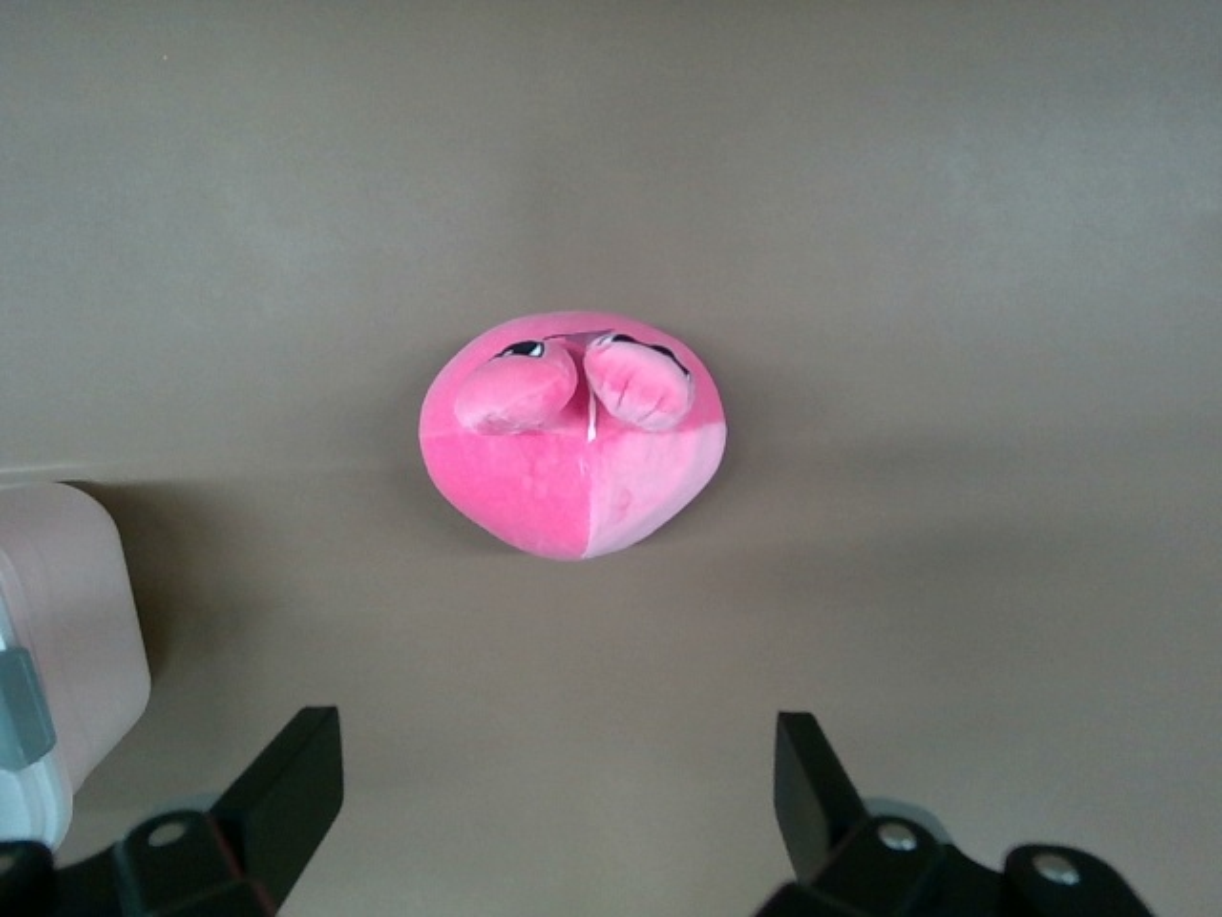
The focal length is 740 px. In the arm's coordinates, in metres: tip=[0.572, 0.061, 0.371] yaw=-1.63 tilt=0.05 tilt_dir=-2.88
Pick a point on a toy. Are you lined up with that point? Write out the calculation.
Toy: pixel (573, 447)
Spot straight below the gripper: (583, 504)
Error right in the image ~ -0.005 m
Error up in the image ~ 0.031 m
Image right, in the arm's axes = (cos(yaw), sin(yaw)) = (cos(-1.63), sin(-1.63)) = (-0.059, -0.998)
Image up, in the arm's axes = (-sin(yaw), cos(yaw)) = (0.998, -0.059)
Move = error right * image right + error up * image up = -0.005 * (-0.059, -0.998) + 0.031 * (0.998, -0.059) = (0.031, 0.003) m
Goal = tip + move = (0.572, 0.061) + (0.031, 0.003) = (0.603, 0.064) m
Length of the move = sqrt(0.031**2 + 0.003**2) = 0.031 m
Lined up (within 0.02 m)? 0.031 >= 0.02, so no
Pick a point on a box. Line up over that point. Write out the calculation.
Box: pixel (67, 610)
Spot straight below the gripper: (583, 504)
Error right in the image ~ -0.315 m
Error up in the image ~ -0.071 m
Image right, in the arm's axes = (cos(yaw), sin(yaw)) = (cos(-1.63), sin(-1.63)) = (-0.059, -0.998)
Image up, in the arm's axes = (-sin(yaw), cos(yaw)) = (0.998, -0.059)
Move = error right * image right + error up * image up = -0.315 * (-0.059, -0.998) + (-0.071) * (0.998, -0.059) = (-0.052, 0.319) m
Goal = tip + move = (0.572, 0.061) + (-0.052, 0.319) = (0.520, 0.380) m
Length of the move = sqrt((-0.052)**2 + 0.319**2) = 0.323 m
Lined up before moving (within 0.02 m)? 0.323 >= 0.02, so no
